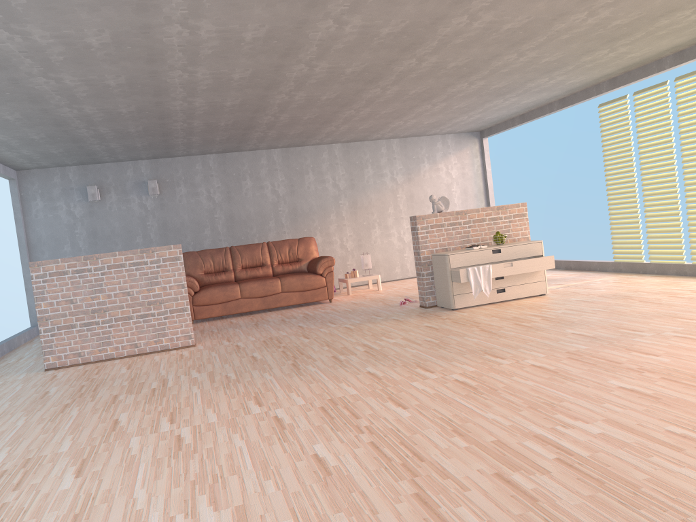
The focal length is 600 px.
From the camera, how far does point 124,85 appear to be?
5238 mm

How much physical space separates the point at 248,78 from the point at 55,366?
10.9ft

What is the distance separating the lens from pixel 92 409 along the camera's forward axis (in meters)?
4.08

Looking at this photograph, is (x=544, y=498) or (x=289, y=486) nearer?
(x=544, y=498)

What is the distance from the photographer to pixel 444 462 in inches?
97.2

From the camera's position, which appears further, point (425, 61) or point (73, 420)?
point (425, 61)

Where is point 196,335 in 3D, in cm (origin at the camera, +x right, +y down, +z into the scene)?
(-174, 86, 694)

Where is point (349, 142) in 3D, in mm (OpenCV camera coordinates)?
(17, -2026, 10295)

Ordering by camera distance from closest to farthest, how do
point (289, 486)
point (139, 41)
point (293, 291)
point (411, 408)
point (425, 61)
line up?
point (289, 486) < point (411, 408) < point (139, 41) < point (425, 61) < point (293, 291)

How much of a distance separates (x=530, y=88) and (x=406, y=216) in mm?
3577

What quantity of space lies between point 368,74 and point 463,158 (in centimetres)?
536

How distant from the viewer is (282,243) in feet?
29.9

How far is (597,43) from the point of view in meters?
5.76

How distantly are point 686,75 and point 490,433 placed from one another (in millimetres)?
5601

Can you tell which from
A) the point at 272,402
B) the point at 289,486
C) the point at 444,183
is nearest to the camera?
the point at 289,486

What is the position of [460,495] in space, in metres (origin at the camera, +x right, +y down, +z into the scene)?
(0.40, 0.84, 2.16)

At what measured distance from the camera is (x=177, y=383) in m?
4.55

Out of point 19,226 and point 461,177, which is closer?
point 19,226

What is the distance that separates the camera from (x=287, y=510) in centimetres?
221

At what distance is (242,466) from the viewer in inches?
106

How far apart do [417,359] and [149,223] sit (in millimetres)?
6428

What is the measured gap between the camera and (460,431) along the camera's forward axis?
280 cm

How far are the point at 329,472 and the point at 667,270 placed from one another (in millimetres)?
6045
